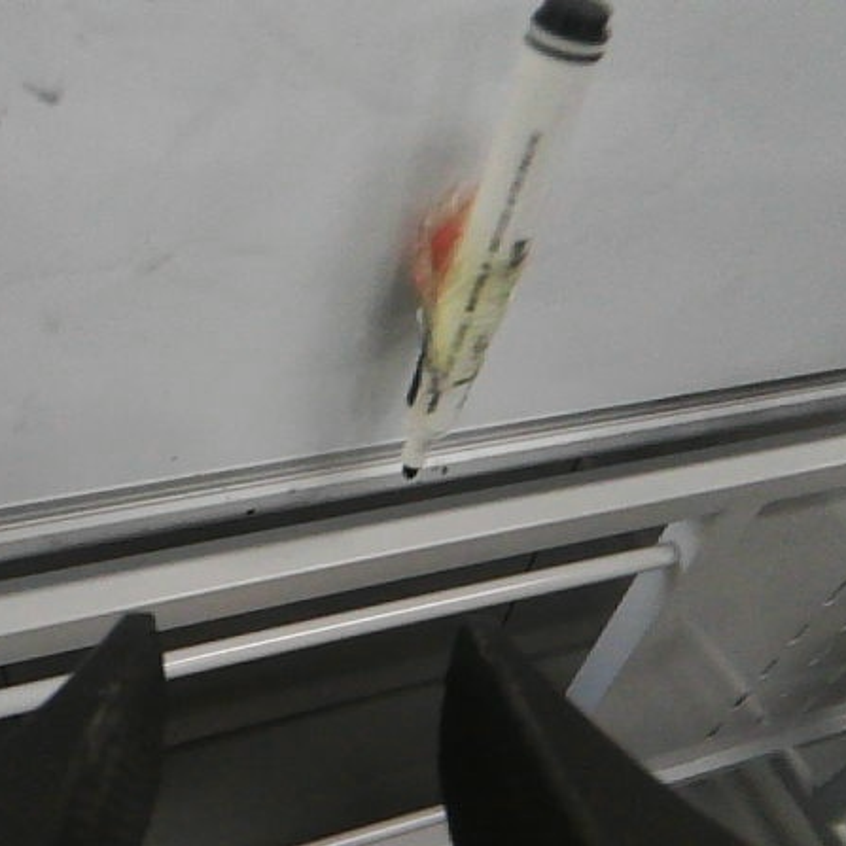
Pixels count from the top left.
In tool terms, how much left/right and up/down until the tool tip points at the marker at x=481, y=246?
Jog 1.6 inches right and 1.4 inches up.

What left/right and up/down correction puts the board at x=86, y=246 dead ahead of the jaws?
Move 1.9 inches left and 1.4 inches up.

